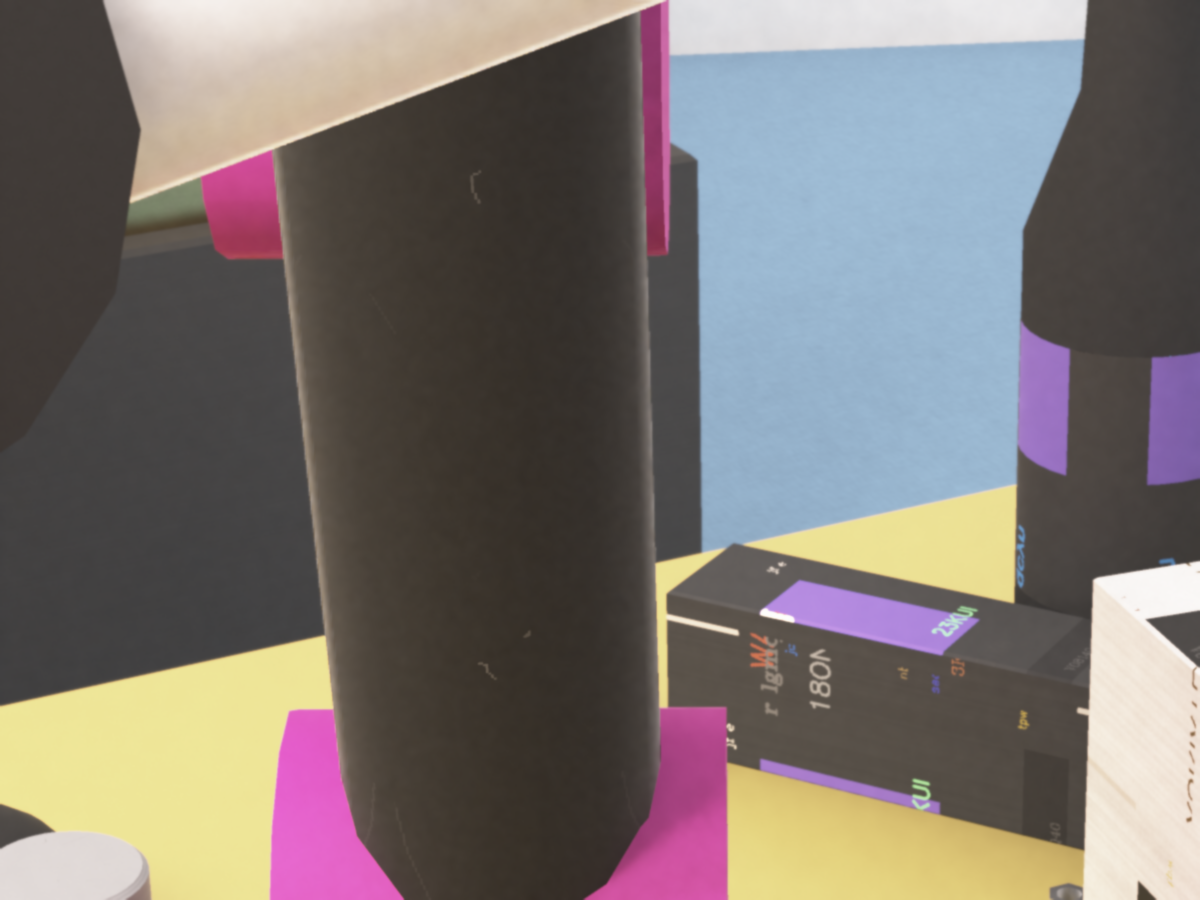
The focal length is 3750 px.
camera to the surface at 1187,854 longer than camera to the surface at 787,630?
no
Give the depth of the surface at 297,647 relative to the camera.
108.1cm
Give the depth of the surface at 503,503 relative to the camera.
52.7cm
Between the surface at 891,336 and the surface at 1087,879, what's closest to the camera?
the surface at 1087,879
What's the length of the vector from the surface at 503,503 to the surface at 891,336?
293.7cm
